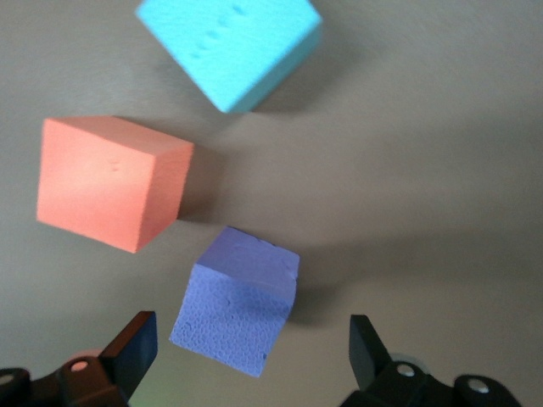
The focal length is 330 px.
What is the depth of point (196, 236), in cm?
24.1
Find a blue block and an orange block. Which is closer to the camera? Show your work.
Blue block: at (230, 47), depth ≈ 14.4 cm
Orange block: at (110, 182), depth ≈ 17.2 cm
Comparison: 14.4 < 17.2
Closer: blue block
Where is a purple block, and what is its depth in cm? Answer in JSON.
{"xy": [237, 301], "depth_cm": 18.5}
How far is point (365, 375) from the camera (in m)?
0.123
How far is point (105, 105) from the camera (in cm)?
22.1
